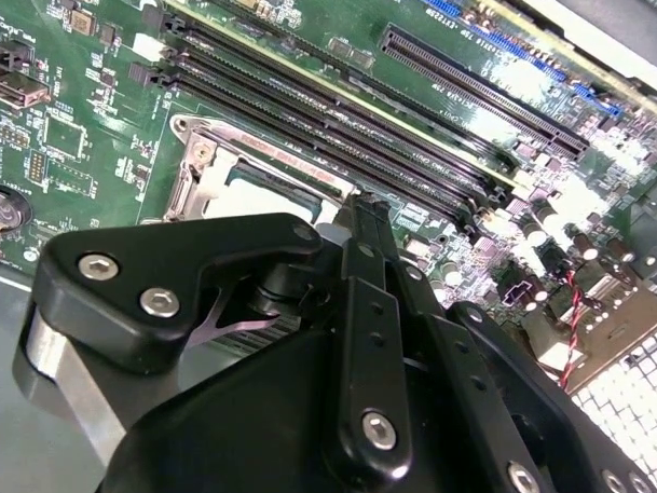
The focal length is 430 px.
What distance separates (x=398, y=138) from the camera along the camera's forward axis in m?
0.173

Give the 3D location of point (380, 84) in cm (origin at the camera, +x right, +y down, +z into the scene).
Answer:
(2.0, -6.2, 16.3)

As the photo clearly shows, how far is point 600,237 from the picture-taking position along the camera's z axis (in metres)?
0.195

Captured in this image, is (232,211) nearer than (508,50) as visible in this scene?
No

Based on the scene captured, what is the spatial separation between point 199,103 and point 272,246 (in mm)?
99

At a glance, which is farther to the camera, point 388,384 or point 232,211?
point 232,211

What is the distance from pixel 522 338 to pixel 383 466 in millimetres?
182

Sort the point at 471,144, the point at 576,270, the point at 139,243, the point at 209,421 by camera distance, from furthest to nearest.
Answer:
the point at 576,270, the point at 471,144, the point at 139,243, the point at 209,421

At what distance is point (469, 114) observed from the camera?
167 mm

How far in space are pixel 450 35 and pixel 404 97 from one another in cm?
2.7

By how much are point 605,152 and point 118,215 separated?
218 millimetres

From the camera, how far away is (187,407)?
2.44 inches

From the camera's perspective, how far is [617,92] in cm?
9.8

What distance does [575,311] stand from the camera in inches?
7.07

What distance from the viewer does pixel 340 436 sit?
0.060m

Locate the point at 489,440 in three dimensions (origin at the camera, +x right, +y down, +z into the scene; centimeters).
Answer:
(2.6, 3.2, 6.9)

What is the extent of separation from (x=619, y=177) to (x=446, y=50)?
9.4cm

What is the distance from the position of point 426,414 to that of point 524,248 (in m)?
0.145

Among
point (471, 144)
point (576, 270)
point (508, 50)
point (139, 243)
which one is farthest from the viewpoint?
point (576, 270)

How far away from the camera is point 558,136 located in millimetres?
161

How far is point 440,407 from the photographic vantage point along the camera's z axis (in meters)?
0.081

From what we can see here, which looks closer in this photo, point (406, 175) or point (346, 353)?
point (346, 353)

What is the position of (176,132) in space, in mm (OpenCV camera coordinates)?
(-63, -48, 178)
